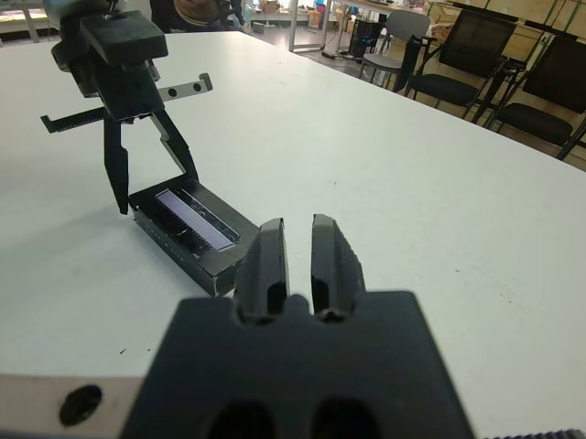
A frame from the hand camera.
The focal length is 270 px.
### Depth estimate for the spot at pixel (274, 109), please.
Looking through the camera, the spot at pixel (274, 109) is about 44.3 centimeters away.

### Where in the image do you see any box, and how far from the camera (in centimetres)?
(184, 250), 19.2 centimeters

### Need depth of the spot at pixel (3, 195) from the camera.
The distance between the camera and the spot at pixel (3, 195) comes out to 23.3 centimeters.

